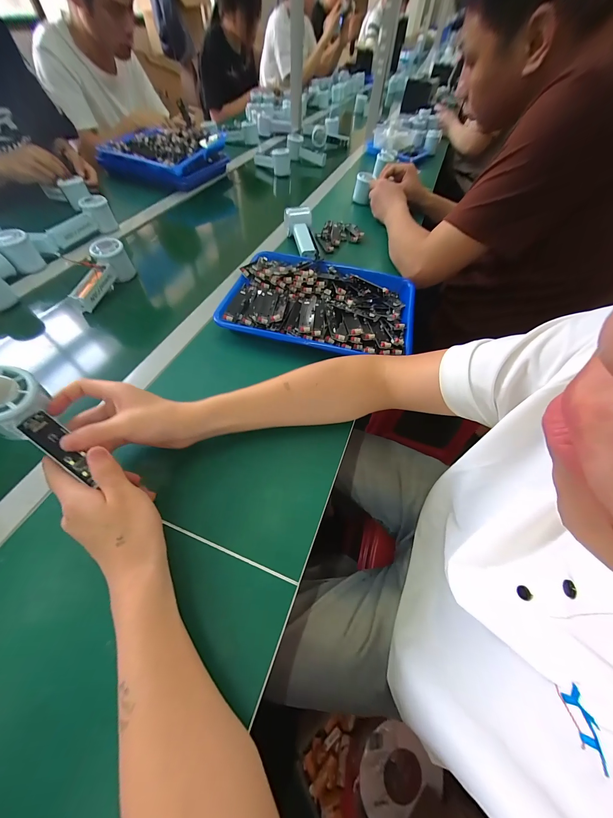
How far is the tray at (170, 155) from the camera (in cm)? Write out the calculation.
Edge pixels: (96, 157), (228, 157)
True span ≈ 40.4 cm
Span in the image = 228 − 96 = 132 px
Focal length ≈ 280 px
Depth = focal length × true span / span in the image = 280 × 40.4 / 132 = 85.7 cm
